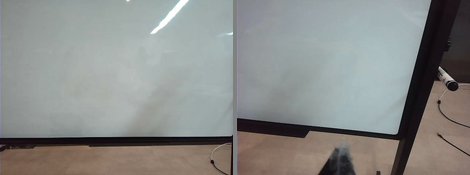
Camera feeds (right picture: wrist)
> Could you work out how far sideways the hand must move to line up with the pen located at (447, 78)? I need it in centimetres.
14.9 cm right
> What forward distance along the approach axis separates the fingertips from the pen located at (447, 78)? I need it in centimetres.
17.0 cm
